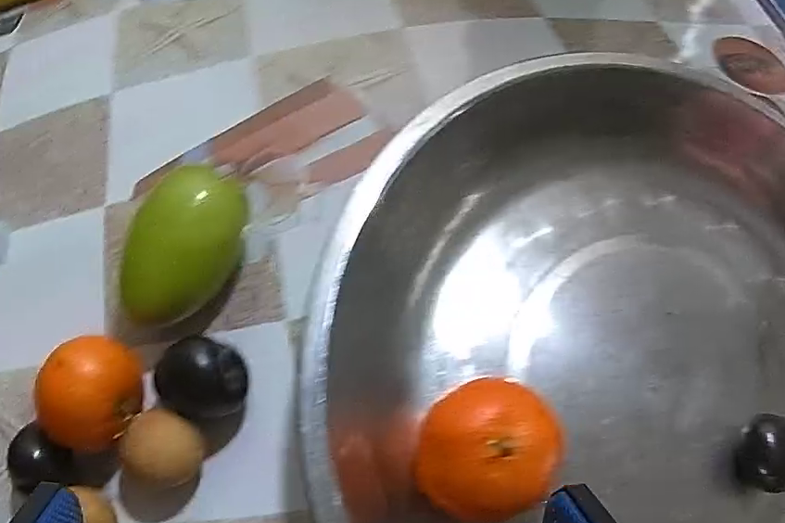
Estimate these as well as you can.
Operator: Suppose the black plum at (200, 376) was accidentally set down in the small dark plum at (770, 452)'s spot. To return it, should it go right or left in this view?
Robot: left
Operator: Would rotating the camera to the left push the brown russet-skinned fruit at (163, 448) further from the centre of view?
Robot: no
Operator: To centre the small dark plum at (770, 452) in a zoomed-in view, which direction should the image itself be dragged, left or right?
Robot: left
Operator: Sorting the smooth oval green mango at (181, 239) and the smaller dark fruit at (37, 458) by pixel row counted from the top, smallest first, which ends up first in the list: the smooth oval green mango at (181, 239) or the smaller dark fruit at (37, 458)?
Robot: the smooth oval green mango
Operator: Swiping on a touchscreen showing this image from the black plum at (200, 376) straight over to the smaller dark fruit at (37, 458), would the swipe go right or left?
Robot: left
Operator: Hauling the orange at (489, 448) over to the brown russet-skinned fruit at (163, 448), which side of the orange at (489, 448) is the leading side, right or left?
Robot: left
